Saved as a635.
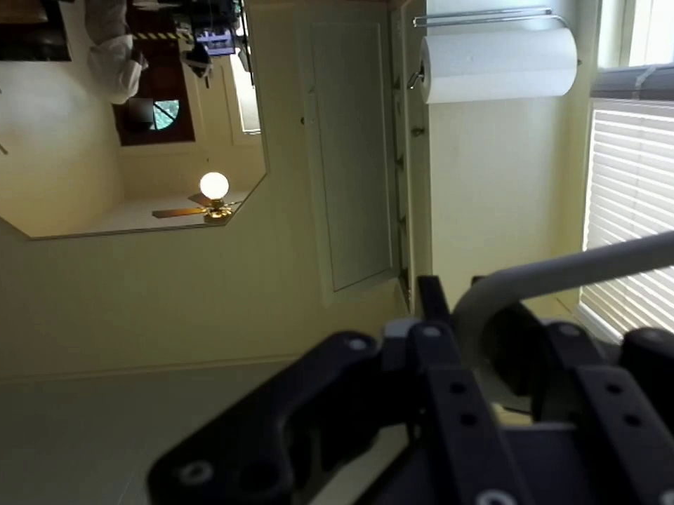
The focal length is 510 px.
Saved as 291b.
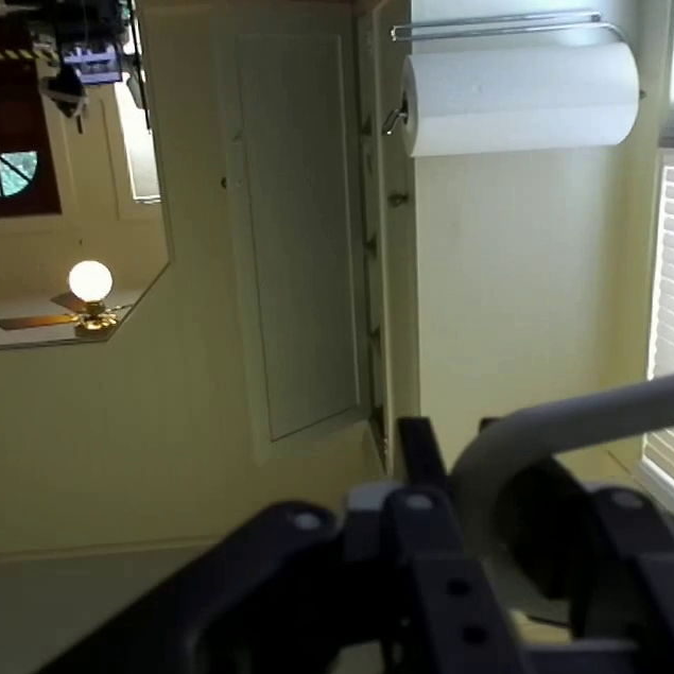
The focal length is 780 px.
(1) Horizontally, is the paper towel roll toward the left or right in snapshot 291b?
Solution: Right.
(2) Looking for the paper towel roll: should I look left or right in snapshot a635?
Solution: Right.
